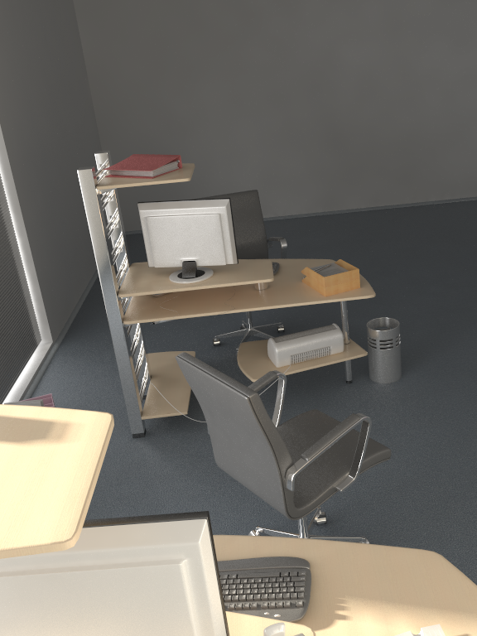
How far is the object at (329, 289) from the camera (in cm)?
427.2
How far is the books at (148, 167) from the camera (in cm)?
393.9
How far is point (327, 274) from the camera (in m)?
4.220
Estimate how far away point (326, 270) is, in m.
4.253
